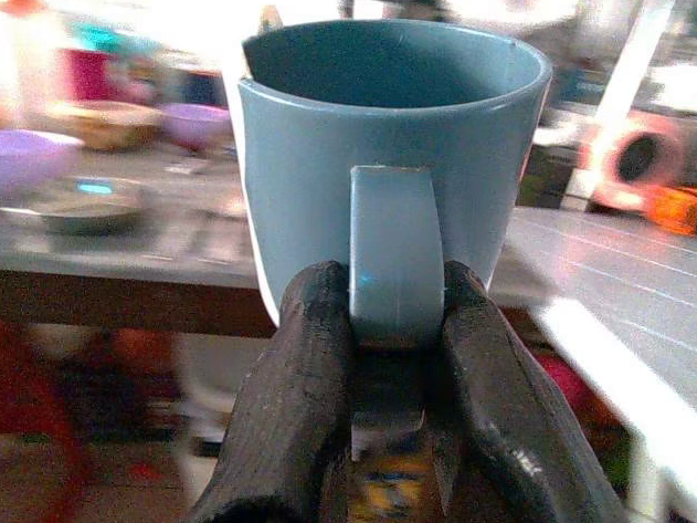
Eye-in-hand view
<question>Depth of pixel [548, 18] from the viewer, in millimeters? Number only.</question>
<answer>824</answer>
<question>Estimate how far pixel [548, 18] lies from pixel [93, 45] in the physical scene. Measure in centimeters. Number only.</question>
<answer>86.8</answer>
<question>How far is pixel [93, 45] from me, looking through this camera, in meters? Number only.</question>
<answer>0.830</answer>
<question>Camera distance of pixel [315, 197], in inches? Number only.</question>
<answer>3.6</answer>
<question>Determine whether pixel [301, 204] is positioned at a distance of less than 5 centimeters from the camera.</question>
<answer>No.</answer>
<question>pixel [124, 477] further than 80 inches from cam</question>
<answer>No.</answer>
